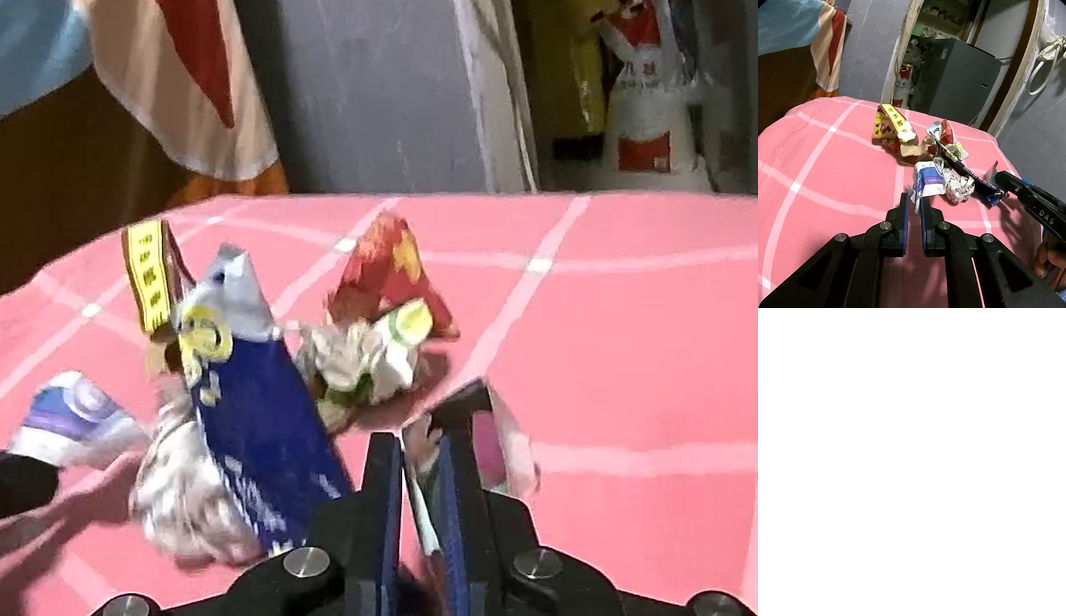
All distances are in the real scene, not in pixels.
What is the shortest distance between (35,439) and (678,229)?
0.865ft

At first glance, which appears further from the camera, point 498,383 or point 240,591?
point 498,383

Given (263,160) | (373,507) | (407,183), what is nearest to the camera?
(373,507)

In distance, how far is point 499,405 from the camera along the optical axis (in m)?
0.16

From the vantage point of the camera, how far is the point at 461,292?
24.9cm

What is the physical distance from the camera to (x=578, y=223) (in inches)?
10.75

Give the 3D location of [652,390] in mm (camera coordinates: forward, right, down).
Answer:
(159, 81, 25)

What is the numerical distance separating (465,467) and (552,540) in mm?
44

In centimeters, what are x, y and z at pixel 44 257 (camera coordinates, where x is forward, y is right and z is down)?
(40.9, -26.8, -3.9)

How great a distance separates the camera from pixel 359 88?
0.68m

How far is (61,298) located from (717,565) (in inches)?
13.45

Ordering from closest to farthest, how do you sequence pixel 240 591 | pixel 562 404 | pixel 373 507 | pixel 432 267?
pixel 240 591 → pixel 373 507 → pixel 562 404 → pixel 432 267

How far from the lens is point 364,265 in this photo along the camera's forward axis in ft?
0.69

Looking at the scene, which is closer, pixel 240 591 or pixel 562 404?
pixel 240 591

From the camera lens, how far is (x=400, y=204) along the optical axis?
336mm

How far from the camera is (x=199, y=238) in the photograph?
0.34 meters

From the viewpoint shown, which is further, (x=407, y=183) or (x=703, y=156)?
(x=703, y=156)

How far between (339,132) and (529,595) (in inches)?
27.97

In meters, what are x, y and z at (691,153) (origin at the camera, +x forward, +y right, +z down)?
(1.363, 0.834, -0.414)

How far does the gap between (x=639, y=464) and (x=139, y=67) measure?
49.3 cm

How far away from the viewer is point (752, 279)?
0.583ft

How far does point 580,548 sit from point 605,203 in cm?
20.5

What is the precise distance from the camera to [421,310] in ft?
0.66
